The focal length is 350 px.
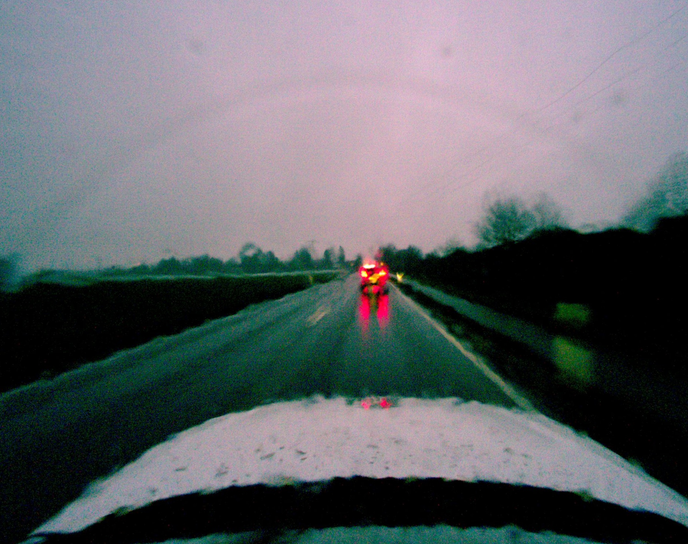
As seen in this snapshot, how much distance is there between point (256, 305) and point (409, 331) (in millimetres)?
11219

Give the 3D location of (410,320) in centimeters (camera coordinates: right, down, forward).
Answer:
(189, 133, 966)

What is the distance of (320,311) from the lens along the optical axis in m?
12.2

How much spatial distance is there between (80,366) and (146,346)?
142 cm

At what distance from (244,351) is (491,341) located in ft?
16.8

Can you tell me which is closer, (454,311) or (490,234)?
(454,311)

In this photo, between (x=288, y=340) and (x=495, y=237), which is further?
(x=495, y=237)

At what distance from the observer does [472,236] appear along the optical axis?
88.2 feet

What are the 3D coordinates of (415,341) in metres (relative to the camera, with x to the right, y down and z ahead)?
(1.42, 1.34, 6.80)

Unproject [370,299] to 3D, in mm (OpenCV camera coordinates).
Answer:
(1689, 1650, 21605)

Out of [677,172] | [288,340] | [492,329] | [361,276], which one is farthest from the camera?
[677,172]

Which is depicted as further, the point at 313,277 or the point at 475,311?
the point at 313,277

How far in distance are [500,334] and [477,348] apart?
1.52 metres

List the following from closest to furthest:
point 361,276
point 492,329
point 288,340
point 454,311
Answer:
1. point 288,340
2. point 492,329
3. point 454,311
4. point 361,276

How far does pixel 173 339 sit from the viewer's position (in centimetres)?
903

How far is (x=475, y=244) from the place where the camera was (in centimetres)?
2662

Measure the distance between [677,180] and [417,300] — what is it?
26.1 metres

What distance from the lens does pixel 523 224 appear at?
29.6 metres

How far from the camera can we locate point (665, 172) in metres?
26.3

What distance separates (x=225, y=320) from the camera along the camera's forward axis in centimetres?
1236

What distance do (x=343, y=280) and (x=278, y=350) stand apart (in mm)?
15020

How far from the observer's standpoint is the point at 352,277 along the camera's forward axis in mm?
21601

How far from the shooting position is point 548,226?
29.9 meters
